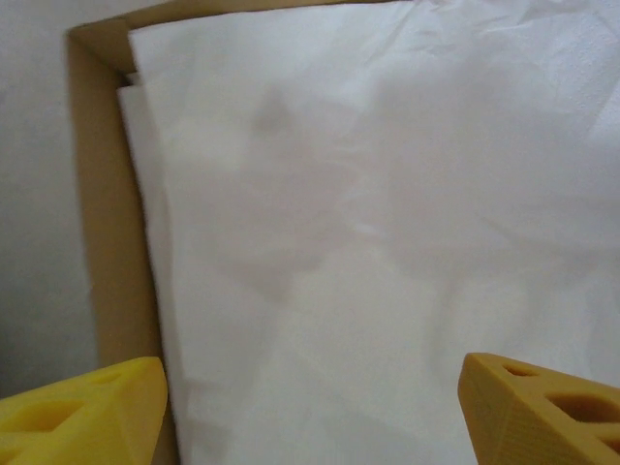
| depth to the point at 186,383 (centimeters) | 14 |
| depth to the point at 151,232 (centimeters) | 14 |
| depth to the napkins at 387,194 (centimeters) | 15 |
